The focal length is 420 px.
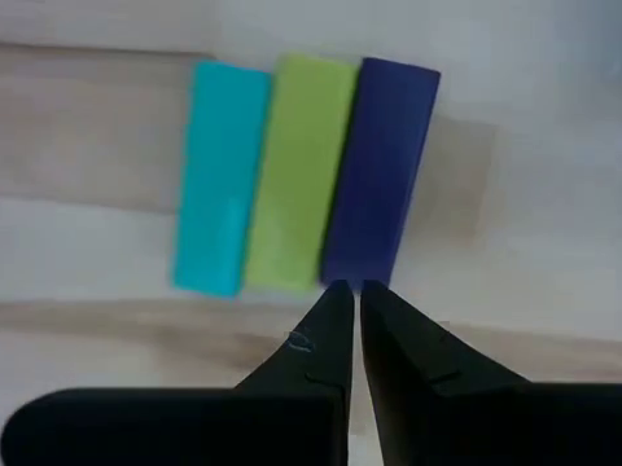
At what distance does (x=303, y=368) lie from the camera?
6.3cm

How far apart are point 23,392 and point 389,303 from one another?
0.176 meters

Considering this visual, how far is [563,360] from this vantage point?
6.37 inches

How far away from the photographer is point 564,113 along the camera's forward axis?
0.138m

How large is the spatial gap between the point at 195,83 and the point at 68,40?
5.2cm

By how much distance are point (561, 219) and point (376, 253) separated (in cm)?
6.9

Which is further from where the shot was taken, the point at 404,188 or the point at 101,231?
the point at 101,231

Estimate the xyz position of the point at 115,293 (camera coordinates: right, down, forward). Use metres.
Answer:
(-0.077, 0.024, 0.168)

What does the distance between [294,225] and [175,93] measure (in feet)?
0.203

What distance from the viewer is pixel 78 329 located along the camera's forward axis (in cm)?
17.3

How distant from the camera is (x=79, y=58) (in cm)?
14.5

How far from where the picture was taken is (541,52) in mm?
134

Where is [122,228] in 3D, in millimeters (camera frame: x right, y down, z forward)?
(-71, -2, 160)

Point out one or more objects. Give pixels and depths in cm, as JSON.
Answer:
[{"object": "purple block", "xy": [380, 168], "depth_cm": 13.4}]

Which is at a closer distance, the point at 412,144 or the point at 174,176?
the point at 412,144

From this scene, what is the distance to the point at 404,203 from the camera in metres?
0.136

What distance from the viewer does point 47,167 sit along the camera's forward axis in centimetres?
15.6
